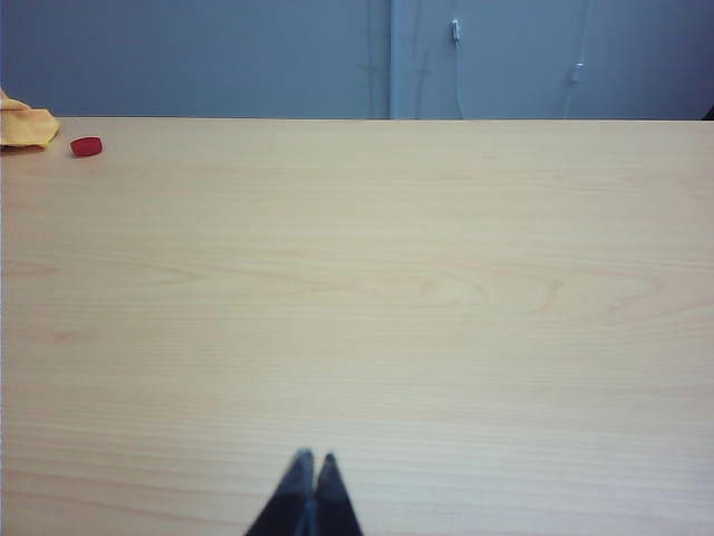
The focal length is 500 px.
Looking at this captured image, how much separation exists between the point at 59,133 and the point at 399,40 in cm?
130.2

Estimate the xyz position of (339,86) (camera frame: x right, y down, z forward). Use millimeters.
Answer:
(-95, -645, 1791)

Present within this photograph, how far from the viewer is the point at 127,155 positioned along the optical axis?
1.931 feet

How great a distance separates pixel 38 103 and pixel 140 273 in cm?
193.2

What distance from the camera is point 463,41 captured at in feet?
5.54

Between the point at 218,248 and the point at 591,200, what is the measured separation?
340 mm

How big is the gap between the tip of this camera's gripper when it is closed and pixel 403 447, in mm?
170

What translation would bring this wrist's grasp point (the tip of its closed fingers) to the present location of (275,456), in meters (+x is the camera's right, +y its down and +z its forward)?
(-0.036, 0.055, 0.157)

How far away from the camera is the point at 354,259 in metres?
0.40

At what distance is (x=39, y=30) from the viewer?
1.74 meters

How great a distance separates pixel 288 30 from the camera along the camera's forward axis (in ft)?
5.57

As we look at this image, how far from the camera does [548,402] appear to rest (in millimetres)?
277

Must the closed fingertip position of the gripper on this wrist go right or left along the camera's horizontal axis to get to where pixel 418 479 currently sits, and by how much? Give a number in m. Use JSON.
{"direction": "right", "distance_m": 0.034}

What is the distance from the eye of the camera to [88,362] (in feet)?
1.01

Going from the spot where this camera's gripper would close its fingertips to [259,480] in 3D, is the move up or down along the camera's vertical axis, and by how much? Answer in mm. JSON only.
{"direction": "down", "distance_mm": 62}

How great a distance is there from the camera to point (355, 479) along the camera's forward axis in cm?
24.1

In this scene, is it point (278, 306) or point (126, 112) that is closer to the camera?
point (278, 306)

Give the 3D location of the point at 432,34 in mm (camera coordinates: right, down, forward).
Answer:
(218, -778, 1683)

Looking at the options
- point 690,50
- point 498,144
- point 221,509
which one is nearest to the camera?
point 221,509

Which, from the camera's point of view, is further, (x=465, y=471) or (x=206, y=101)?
(x=206, y=101)

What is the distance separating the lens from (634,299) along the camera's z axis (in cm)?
34.9

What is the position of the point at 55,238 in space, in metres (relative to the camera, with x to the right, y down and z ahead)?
(-0.264, -0.026, 0.433)

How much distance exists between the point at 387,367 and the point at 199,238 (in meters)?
0.22

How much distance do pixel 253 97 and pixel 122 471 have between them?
1761 mm

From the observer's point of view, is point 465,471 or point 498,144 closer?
point 465,471

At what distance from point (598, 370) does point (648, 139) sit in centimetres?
42.4

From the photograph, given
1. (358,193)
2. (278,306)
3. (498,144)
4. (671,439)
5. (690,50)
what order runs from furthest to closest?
(690,50)
(498,144)
(358,193)
(278,306)
(671,439)
